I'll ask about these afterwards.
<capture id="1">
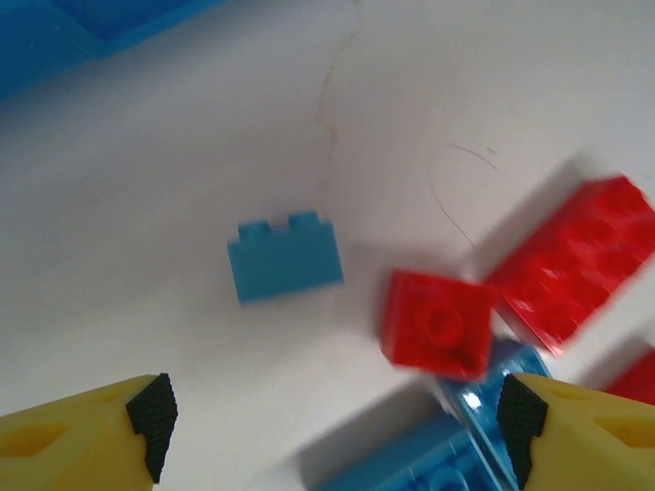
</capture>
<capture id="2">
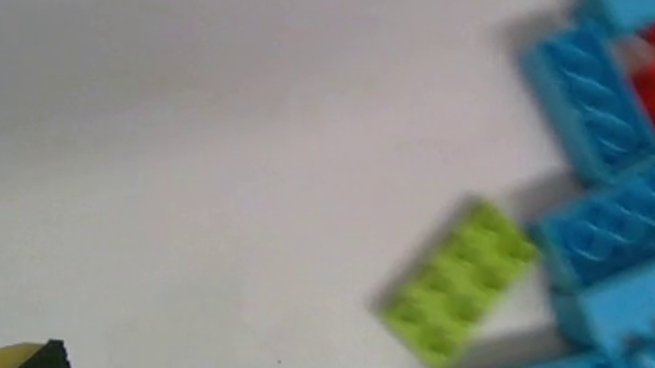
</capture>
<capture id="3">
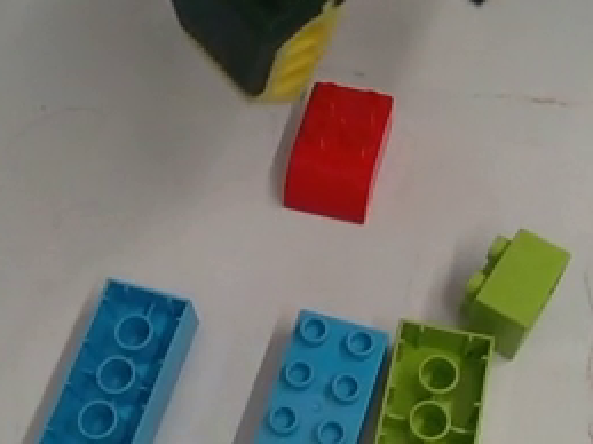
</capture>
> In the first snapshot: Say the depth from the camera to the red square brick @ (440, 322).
roughly 13.4 cm
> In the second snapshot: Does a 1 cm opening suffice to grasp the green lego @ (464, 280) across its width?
no
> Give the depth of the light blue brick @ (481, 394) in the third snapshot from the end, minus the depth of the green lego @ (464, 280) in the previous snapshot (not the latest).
-15.0 cm
